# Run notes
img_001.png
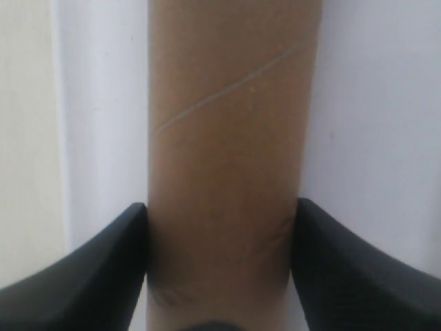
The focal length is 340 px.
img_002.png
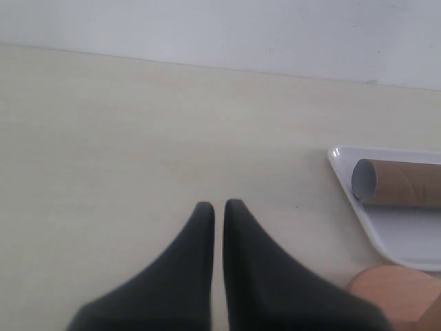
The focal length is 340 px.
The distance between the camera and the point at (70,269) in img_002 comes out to 11.1 inches.
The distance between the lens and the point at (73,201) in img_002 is 13.4 inches.
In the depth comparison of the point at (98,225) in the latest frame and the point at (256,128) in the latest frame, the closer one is the point at (98,225) in the latest frame.
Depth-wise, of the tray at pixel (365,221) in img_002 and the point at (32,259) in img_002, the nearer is the point at (32,259) in img_002.
